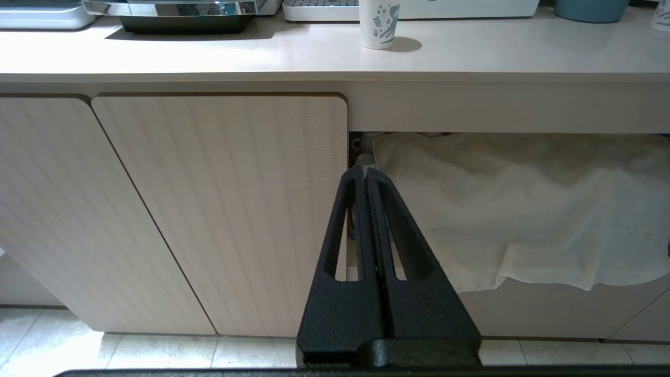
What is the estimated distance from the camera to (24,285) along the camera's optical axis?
1118 mm

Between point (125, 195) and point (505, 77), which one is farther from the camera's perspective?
point (125, 195)

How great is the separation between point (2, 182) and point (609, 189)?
125.4 centimetres

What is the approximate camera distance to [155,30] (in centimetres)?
61.3

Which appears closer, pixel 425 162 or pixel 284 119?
pixel 284 119

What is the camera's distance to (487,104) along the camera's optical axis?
519mm

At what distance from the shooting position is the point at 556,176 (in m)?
0.76

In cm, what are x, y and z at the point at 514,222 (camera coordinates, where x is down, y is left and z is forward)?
(7.3, -42.1, 80.8)

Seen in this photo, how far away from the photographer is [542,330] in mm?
1024

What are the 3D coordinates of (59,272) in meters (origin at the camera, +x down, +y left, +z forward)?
(0.208, 0.713, 0.867)

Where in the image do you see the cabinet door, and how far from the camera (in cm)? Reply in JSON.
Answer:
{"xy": [209, 210], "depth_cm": 68.0}

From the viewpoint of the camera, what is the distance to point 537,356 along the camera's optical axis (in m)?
1.04

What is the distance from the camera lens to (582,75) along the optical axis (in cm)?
48.1

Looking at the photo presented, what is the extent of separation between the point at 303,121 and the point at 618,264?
819mm

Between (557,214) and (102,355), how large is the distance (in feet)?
4.47

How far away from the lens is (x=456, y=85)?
49.9 centimetres

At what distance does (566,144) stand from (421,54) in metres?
0.53

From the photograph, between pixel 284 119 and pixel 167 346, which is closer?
pixel 284 119
